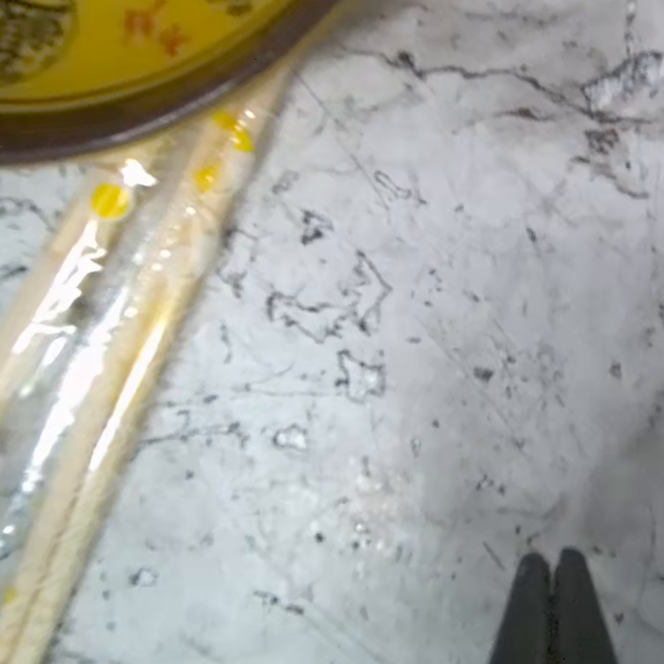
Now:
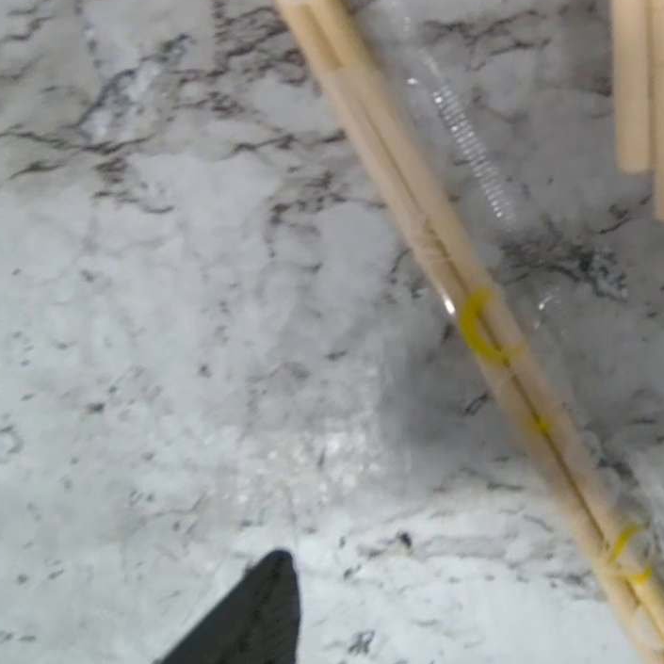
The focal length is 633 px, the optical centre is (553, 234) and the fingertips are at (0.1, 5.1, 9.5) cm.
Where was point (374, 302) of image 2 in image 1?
out of view
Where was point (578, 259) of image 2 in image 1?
out of view
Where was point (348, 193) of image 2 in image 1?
out of view
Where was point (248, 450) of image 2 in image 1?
[629, 469]
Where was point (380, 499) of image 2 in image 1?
out of view
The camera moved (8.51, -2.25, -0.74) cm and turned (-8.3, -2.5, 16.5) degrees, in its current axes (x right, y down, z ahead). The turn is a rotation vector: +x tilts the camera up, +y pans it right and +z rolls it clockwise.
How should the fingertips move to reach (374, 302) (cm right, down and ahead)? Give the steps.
In image 1: out of view, so can't triangulate
Depth by eye ≈ 11.6 cm
Right of the camera = (x − centre x) × depth / focal length = (374 − 553) × 11.6 / 633 = -3.3 cm
Down from the camera = (y − centre y) × depth / focal length = (302 − 234) × 11.6 / 633 = 1.2 cm
Offset = (right, down, depth) − fingertips = (-3.3, 1.2, 11.6) − (0.1, 5.1, 9.5) = (-3.4, -3.9, 2.1) cm
Between the fingers? no
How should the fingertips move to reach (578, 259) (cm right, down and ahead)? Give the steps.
In image 1: out of view, so can't triangulate
Depth by eye ≈ 11.3 cm
Right of the camera = (x − centre x) × depth / focal length = (578 − 553) × 11.3 / 633 = 0.4 cm
Down from the camera = (y − centre y) × depth / focal length = (259 − 234) × 11.3 / 633 = 0.4 cm
Offset = (right, down, depth) − fingertips = (0.4, 0.4, 11.3) − (0.1, 5.1, 9.5) = (0.3, -4.7, 1.8) cm
Between the fingers? no
